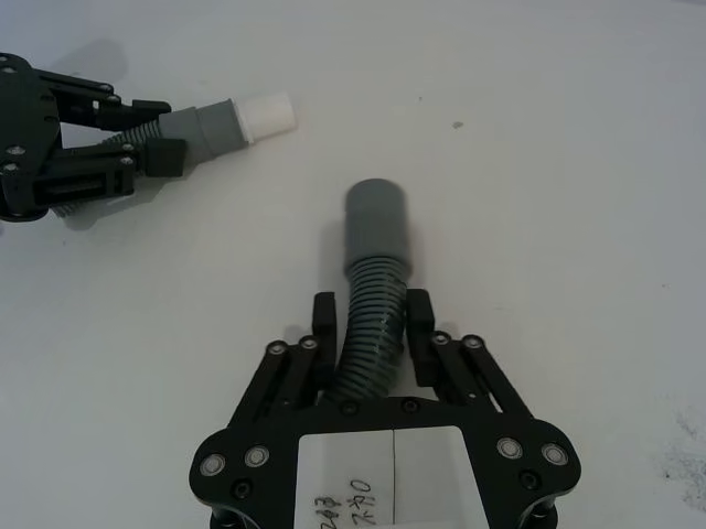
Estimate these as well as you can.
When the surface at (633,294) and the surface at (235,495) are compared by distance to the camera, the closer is the surface at (235,495).
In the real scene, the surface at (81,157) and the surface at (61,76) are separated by 51 millimeters, point to point.
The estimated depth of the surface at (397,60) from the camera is 212 millimeters.
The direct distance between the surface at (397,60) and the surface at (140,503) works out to 213 millimeters.
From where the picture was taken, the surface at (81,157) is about 164 millimeters away.
